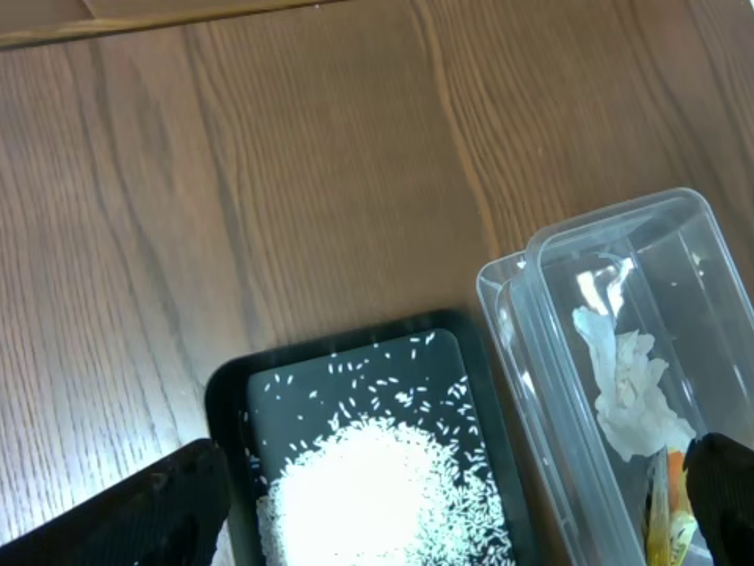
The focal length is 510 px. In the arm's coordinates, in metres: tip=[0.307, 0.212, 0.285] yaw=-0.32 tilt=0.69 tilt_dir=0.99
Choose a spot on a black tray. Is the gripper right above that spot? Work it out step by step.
Black tray: pixel (236, 385)
Going straight down, the gripper lands at: (370, 408)
Offset right in the image ≈ -0.096 m
Offset up in the image ≈ 0.016 m
Image right, in the arm's axes = (cos(yaw), sin(yaw)) = (cos(-0.32), sin(-0.32)) = (0.949, -0.315)
Image up, in the arm's axes = (-sin(yaw), cos(yaw)) = (0.315, 0.949)
Move = offset right × image right + offset up × image up = -0.096 × (0.949, -0.315) + 0.016 × (0.315, 0.949) = (-0.086, 0.045) m
Target = tip + move = (0.307, 0.212) + (-0.086, 0.045) = (0.221, 0.257) m
Length of the move = √((-0.086)² + 0.045²) = 0.097 m
Lined up (within 0.02 m)? 0.097 ≥ 0.02, so no
